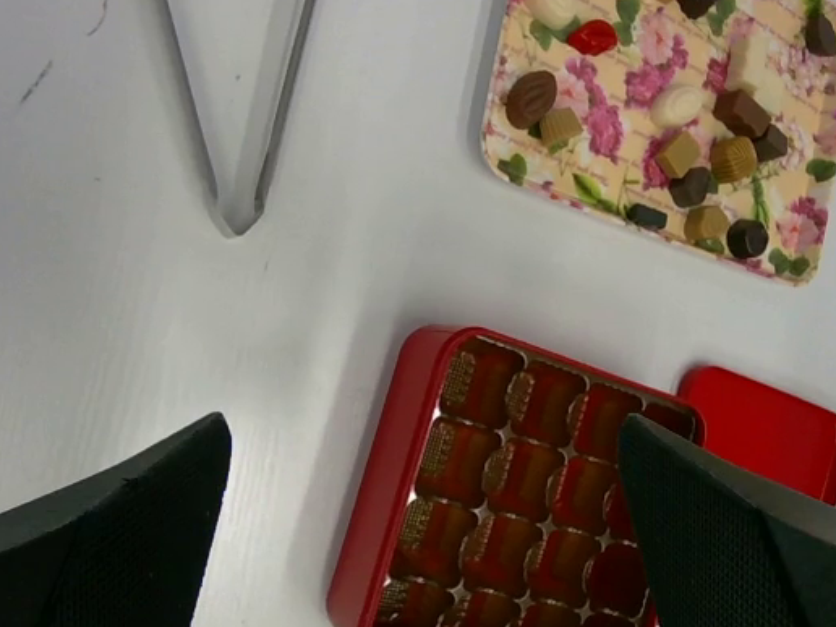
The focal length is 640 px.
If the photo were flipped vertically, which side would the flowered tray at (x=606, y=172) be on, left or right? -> Right
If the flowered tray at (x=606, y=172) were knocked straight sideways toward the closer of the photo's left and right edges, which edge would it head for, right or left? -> Right
